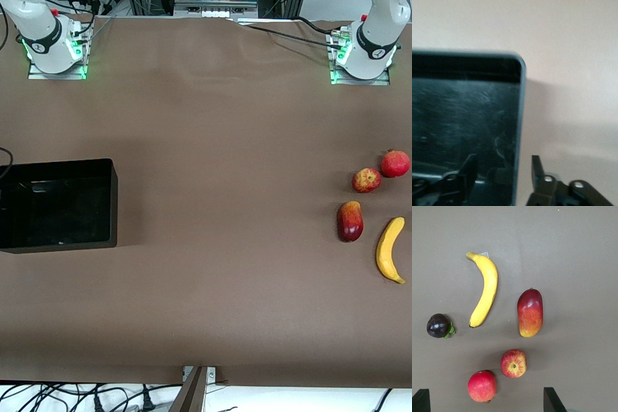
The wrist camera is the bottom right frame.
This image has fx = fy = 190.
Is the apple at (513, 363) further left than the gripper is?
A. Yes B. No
B. No
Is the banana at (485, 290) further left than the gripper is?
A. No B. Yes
B. Yes
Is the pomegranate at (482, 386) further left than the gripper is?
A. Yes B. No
A. Yes
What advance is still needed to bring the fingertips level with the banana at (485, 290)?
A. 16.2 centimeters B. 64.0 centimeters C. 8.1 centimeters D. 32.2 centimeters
D. 32.2 centimeters
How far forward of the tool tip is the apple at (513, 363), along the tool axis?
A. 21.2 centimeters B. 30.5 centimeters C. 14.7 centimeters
B. 30.5 centimeters
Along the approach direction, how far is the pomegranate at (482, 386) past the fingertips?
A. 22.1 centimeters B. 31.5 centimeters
B. 31.5 centimeters
